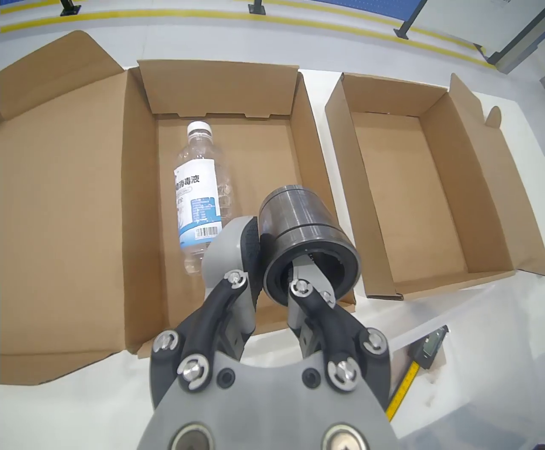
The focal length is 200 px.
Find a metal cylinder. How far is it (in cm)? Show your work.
Location: (296, 224)
Edge pixels: (261, 247), (349, 239)
Apparent size = sqrt((349 - 261)^2 + (247 - 239)^2) = 88 px
Physical size ≈ 5.2 cm
Distance from the camera = focal length * physical size / apparent size = 200 * 5.2 / 88 = 11.8 cm
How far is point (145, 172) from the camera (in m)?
0.240
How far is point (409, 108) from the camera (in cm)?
35.7
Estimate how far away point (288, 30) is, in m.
1.568
